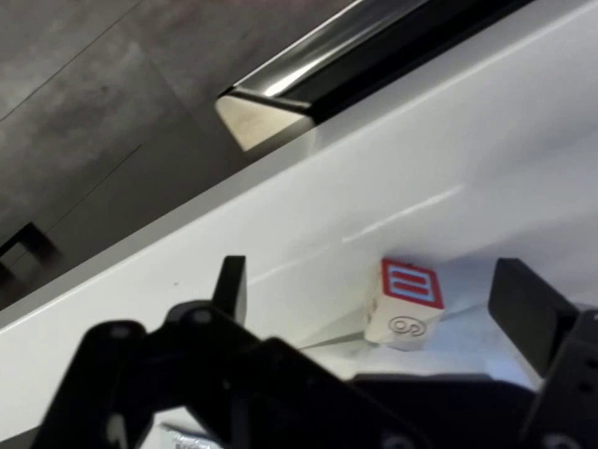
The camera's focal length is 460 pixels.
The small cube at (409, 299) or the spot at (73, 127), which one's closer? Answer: Pretty sure it's the small cube at (409, 299).
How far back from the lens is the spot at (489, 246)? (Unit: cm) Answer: About 22.5 centimeters.
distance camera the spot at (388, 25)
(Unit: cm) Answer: Its depth is about 22.7 centimeters.
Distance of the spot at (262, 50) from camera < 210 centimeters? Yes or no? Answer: yes
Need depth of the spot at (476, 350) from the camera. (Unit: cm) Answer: I'd say 22.2 centimeters.
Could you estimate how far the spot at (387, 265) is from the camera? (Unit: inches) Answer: The camera is 9.1 inches from the spot at (387, 265).
